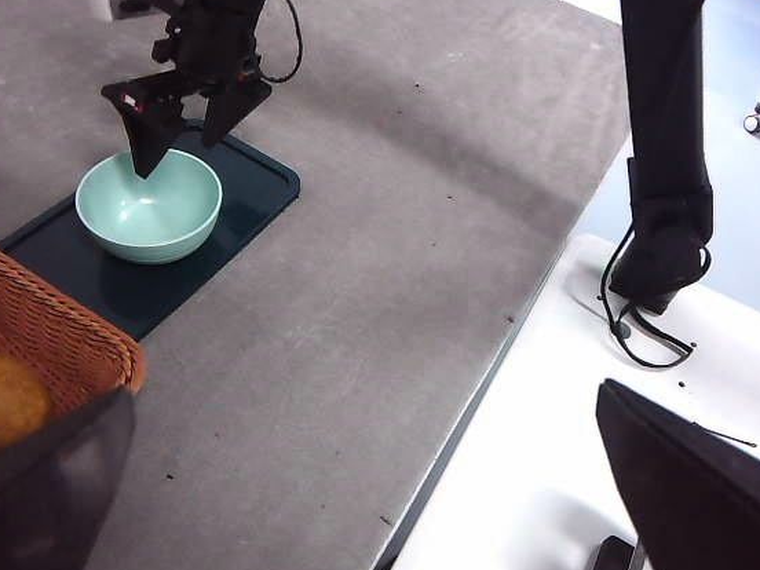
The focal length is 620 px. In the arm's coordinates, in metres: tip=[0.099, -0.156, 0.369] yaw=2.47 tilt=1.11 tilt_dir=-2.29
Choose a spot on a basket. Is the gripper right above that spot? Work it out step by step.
Basket: pixel (48, 333)
Where the gripper would land: below the image
Error right in the image ≈ -0.217 m
Error up in the image ≈ 0.216 m
Image right, in the arm's axes = (cos(yaw), sin(yaw)) = (cos(2.47), sin(2.47)) = (-0.783, 0.622)
Image up, in the arm's axes = (-sin(yaw), cos(yaw)) = (-0.622, -0.783)
Move = error right * image right + error up * image up = -0.217 * (-0.783, 0.622) + 0.216 * (-0.622, -0.783) = (0.036, -0.304) m
Target = tip + move = (0.099, -0.156) + (0.036, -0.304) = (0.135, -0.460) m
Length of the move = sqrt(0.036^2 + (-0.304)^2) = 0.306 m
Lined up (within 0.02 m)? 0.306 >= 0.02, so no
